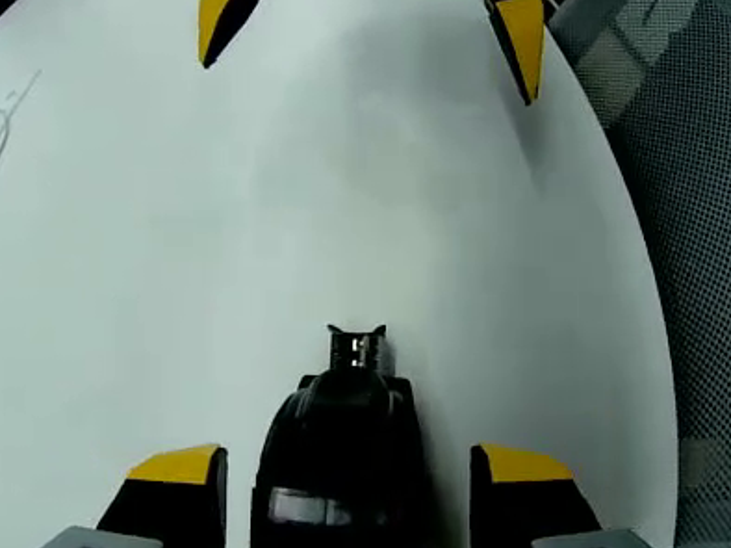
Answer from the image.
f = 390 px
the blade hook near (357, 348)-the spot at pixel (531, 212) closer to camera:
the blade hook near (357, 348)
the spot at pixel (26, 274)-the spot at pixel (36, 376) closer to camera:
the spot at pixel (36, 376)
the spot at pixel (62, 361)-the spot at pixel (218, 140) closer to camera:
the spot at pixel (62, 361)
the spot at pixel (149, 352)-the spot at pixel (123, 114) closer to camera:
the spot at pixel (149, 352)
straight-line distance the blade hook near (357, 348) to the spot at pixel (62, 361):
0.179 m
